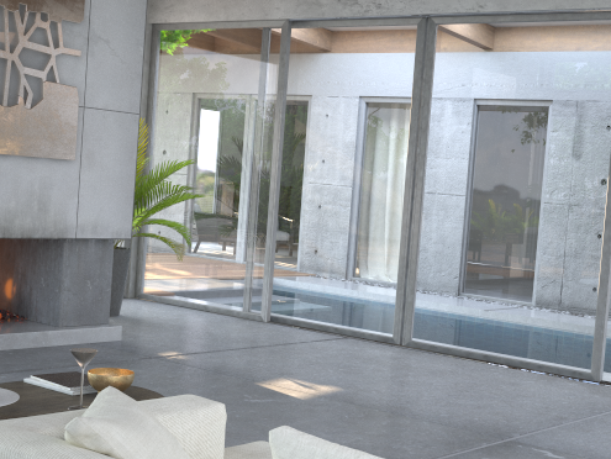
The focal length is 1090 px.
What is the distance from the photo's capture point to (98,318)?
843 cm

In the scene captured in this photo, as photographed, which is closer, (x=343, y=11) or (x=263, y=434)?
(x=263, y=434)

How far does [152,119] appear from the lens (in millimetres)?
11087

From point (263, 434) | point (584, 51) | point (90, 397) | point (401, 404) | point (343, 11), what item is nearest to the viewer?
point (90, 397)

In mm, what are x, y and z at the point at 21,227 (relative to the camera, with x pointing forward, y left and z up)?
(7712, 1928, 10)

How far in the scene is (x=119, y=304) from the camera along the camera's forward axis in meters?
9.77

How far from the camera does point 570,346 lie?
8.08 m

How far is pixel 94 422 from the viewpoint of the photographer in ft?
10.4

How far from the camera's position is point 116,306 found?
9754 mm

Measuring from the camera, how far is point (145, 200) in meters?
9.56

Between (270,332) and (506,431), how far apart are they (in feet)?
11.9

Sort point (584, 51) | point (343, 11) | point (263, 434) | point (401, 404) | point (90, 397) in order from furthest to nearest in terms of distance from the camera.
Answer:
point (343, 11) → point (584, 51) → point (401, 404) → point (263, 434) → point (90, 397)

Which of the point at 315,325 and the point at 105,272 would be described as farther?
the point at 315,325

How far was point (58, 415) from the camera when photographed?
353 centimetres

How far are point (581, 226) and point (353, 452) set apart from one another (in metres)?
5.76

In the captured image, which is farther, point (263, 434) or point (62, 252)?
point (62, 252)

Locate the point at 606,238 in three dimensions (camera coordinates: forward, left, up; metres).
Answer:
(7.89, -2.21, -0.07)

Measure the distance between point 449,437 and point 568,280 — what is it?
2.67 m

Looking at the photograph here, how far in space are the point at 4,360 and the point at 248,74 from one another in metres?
3.98

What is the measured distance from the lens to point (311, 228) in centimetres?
980

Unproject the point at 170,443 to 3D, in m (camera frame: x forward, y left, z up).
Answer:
(3.41, 0.41, -0.66)

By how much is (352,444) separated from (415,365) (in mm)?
2659

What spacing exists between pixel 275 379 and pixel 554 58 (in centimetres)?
325
